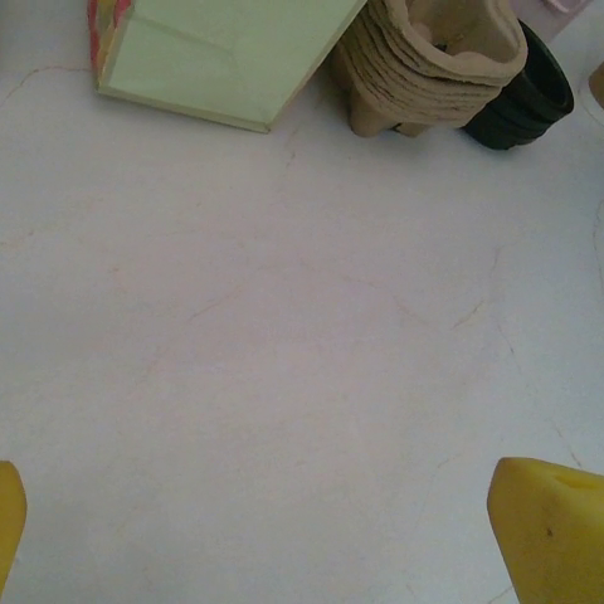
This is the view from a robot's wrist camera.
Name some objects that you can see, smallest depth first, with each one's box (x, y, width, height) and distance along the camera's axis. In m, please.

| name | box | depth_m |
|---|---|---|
| light green box | [91, 0, 274, 132] | 0.260 |
| black plastic pot | [464, 21, 110, 129] | 0.354 |

